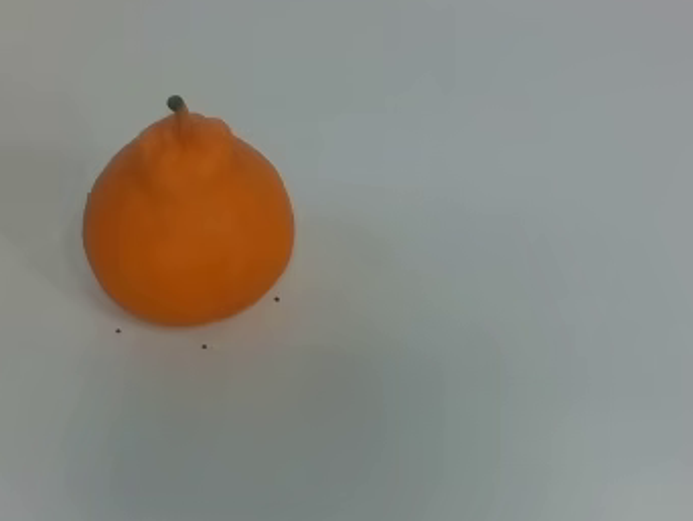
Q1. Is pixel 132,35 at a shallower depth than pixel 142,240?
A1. no

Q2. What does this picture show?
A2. A single orange citrus fruit with a bumpy top and a short stem sits on a plain pale grey surface, with a few small dark specks near it.

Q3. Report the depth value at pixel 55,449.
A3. 450 mm

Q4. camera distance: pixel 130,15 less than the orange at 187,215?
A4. no

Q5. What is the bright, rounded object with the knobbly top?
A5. It looks like an orange citrus fruit.

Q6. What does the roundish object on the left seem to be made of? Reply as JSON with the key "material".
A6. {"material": "fruit with a peel"}

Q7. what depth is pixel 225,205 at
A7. 470 mm

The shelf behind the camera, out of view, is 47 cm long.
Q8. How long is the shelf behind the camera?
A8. The shelf is 47 cm long.

